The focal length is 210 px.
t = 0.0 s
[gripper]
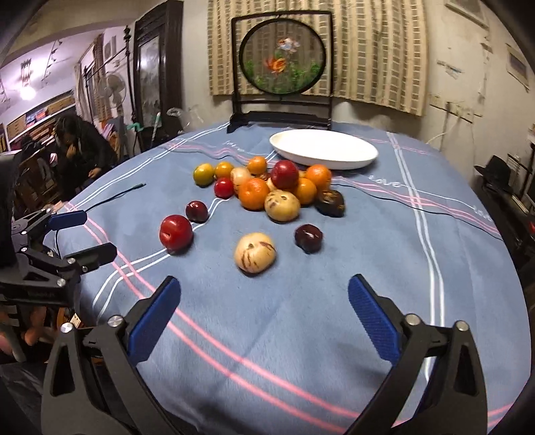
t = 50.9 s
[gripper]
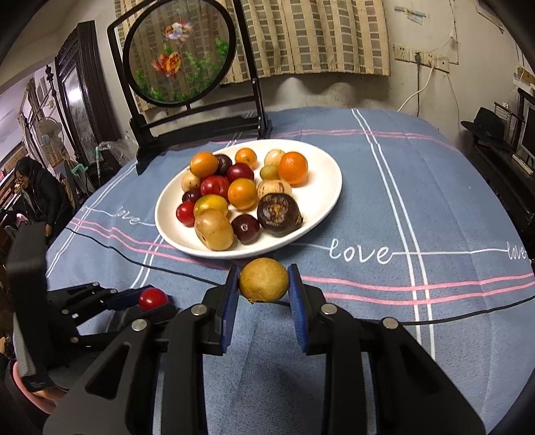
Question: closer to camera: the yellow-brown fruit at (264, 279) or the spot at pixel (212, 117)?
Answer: yellow-brown fruit at (264, 279)

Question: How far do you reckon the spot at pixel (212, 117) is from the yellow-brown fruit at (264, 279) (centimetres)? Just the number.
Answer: 118.7

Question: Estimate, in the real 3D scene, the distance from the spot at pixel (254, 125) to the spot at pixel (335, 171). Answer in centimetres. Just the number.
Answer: 25.7

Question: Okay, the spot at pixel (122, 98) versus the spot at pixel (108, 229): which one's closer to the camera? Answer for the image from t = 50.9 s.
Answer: spot at pixel (108, 229)

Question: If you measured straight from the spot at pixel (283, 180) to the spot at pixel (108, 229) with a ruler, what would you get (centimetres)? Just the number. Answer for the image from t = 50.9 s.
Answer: 32.2

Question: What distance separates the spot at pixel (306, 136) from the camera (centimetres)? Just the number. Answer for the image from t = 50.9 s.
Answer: 38.7

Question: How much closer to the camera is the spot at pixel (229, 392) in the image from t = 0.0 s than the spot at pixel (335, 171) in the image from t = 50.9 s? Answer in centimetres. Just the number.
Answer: 15.2

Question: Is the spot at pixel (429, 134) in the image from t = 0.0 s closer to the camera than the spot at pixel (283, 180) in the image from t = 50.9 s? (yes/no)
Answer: No.

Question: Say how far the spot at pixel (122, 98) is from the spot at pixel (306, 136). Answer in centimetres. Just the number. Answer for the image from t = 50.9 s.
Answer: 149.5

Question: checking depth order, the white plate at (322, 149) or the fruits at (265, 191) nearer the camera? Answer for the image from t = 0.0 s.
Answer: fruits

